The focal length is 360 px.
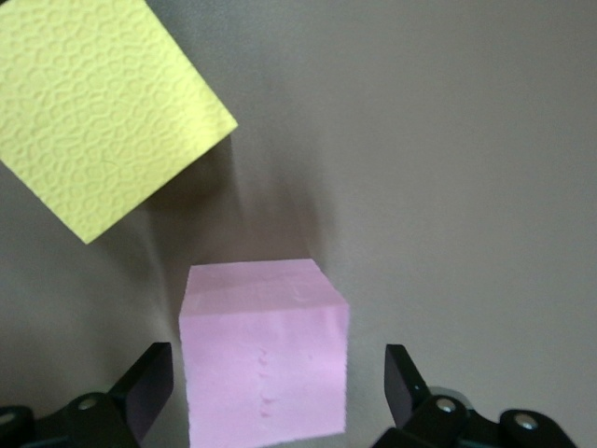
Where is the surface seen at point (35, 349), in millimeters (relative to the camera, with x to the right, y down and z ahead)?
(-127, 58, 171)

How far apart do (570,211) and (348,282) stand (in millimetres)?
150

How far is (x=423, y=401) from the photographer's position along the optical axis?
0.102 meters

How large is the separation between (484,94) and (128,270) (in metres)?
0.206

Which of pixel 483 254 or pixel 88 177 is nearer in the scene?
pixel 88 177

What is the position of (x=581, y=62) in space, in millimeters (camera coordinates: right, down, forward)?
(159, -94, 204)

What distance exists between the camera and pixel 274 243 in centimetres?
18.6

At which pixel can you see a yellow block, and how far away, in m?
[93,103], 0.102 m

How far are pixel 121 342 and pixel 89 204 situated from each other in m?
0.100

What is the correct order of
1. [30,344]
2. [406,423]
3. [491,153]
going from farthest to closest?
1. [491,153]
2. [30,344]
3. [406,423]

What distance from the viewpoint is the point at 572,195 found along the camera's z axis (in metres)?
0.222

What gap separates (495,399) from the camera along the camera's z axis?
0.796 feet

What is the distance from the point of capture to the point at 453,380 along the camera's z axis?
0.231 meters

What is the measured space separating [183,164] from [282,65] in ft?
0.282

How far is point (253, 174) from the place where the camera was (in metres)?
0.176

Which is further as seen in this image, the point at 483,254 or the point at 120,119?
the point at 483,254

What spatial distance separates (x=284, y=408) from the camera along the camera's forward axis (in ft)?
0.442

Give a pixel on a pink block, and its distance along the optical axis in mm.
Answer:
(263, 364), 129 mm

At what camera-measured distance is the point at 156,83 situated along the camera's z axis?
0.342 feet
